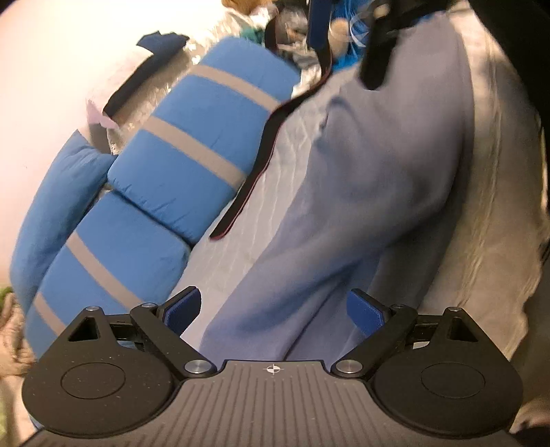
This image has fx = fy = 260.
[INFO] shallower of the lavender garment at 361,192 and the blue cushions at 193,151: The lavender garment.
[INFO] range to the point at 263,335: 203 millimetres.
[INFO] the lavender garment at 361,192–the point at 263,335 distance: 149 millimetres.
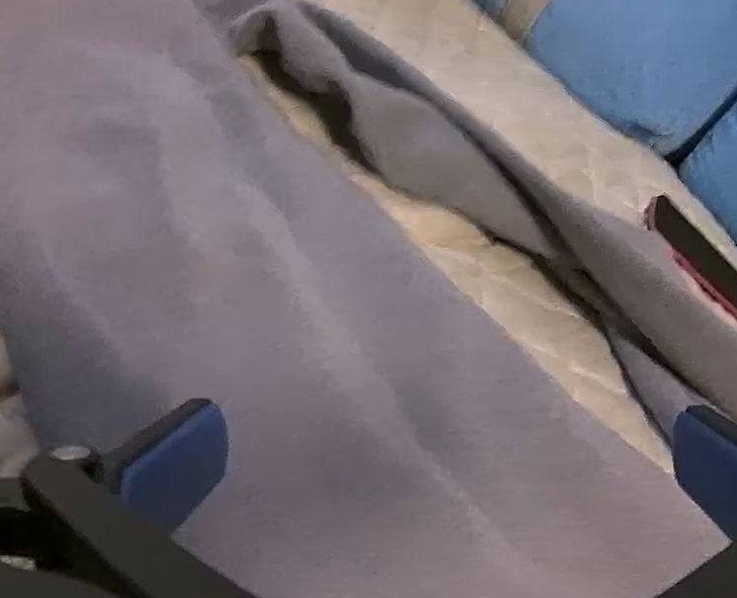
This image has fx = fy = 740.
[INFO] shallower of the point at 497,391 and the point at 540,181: The point at 497,391.
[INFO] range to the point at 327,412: 220 millimetres.
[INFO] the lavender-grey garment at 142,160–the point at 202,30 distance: 100 millimetres.
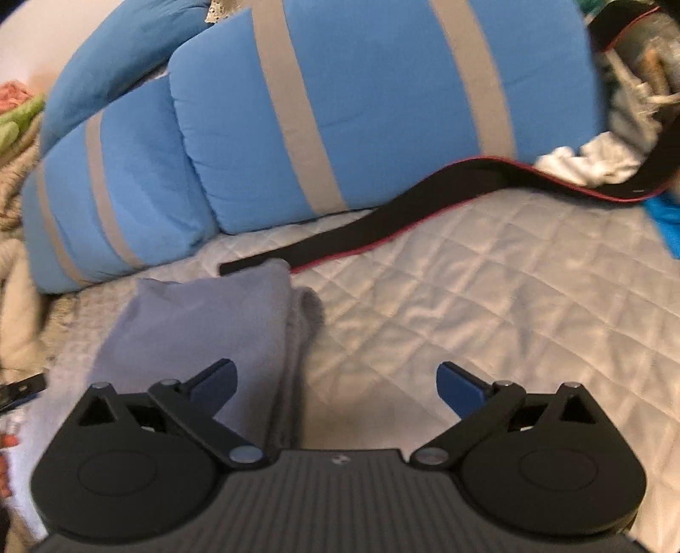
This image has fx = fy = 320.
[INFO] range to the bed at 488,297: 243 millimetres.
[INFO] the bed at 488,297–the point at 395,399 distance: 113 millimetres.
